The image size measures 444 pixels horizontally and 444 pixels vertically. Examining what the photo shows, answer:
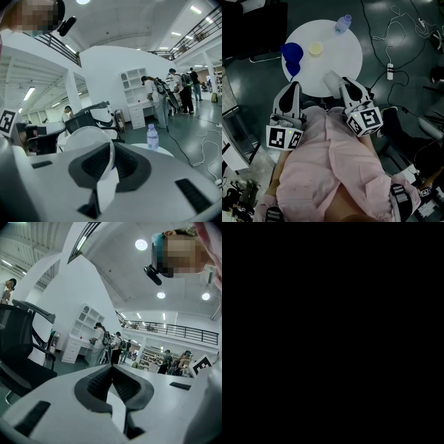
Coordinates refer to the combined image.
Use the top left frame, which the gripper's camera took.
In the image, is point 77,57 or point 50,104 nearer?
point 77,57

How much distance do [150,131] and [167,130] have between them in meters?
1.607

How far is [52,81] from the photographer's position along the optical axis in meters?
2.015

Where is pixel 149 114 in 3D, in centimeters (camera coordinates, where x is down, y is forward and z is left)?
(14.9, 234.5, -150.8)

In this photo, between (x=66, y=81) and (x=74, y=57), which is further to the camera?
(x=74, y=57)

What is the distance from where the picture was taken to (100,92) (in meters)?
2.395

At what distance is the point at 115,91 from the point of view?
2.303 meters

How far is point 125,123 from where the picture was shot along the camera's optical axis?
249.5cm

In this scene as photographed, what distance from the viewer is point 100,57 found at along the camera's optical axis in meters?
2.128

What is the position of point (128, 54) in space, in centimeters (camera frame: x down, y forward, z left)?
(-216.0, 196.8, -65.1)

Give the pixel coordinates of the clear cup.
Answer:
[87, 141]

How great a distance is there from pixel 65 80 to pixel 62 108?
180.76 inches

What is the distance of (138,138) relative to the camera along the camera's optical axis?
1.467 meters

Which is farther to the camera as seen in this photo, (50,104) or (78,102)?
(50,104)

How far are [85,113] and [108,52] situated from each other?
8.448 ft

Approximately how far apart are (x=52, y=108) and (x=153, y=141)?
6928mm

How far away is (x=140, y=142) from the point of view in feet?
4.288

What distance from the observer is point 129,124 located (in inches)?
94.53
